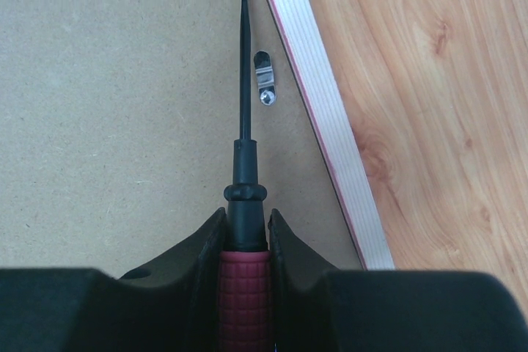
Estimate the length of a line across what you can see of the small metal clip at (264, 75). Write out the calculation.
Physical size ≈ 2.5 cm
Edges: (261, 50), (268, 105)
Size in the image = sqrt((268 - 261)^2 + (105 - 50)^2) = 55 px
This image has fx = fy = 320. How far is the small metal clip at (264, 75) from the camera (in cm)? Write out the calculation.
Depth = focal length * physical size / size in the image = 320 * 2.5 / 55 = 14.5 cm
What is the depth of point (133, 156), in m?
0.15
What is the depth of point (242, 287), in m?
0.11
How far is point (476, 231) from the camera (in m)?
0.18
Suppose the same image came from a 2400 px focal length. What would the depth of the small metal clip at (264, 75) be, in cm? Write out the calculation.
Depth = focal length * physical size / size in the image = 2400 * 2.5 / 55 = 109.1 cm
